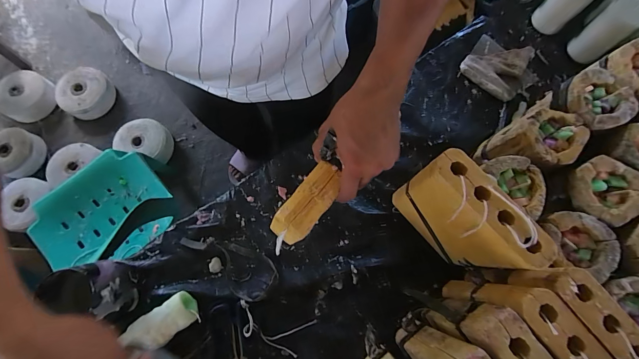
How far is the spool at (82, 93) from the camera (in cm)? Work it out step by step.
Edge pixels: (54, 93), (116, 93)
Actual size ≈ 26.9 cm
Size in the image = 116 - 54 = 62 px
Focal length ≈ 310 px
Depth = focal length · actual size / size in the image = 310 · 26.9 / 62 = 134.5 cm
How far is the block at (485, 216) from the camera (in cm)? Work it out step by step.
Edge pixels: (438, 155), (545, 268)
Actual size ≈ 22.4 cm
Size in the image = √((545 - 438)² + (268 - 155)²) = 156 px
Depth = focal length · actual size / size in the image = 310 · 22.4 / 156 = 44.5 cm
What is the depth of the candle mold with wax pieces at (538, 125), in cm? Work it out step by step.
Edge pixels: (473, 157), (551, 97)
Actual size ≈ 15.6 cm
Size in the image = √((551 - 473)² + (157 - 97)²) = 98 px
Depth = focal length · actual size / size in the image = 310 · 15.6 / 98 = 49.3 cm
